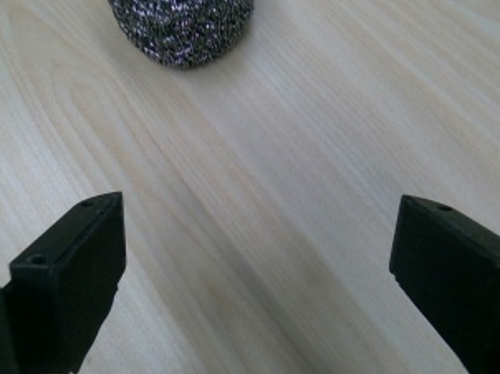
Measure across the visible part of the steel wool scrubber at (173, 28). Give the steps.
Real span ~ 4.8 cm
Endpoints: (120, 28), (244, 28)
Span in pixels = 244 - 120 = 124 px
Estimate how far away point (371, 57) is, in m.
0.15
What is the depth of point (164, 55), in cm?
14.1
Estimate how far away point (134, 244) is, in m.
0.14
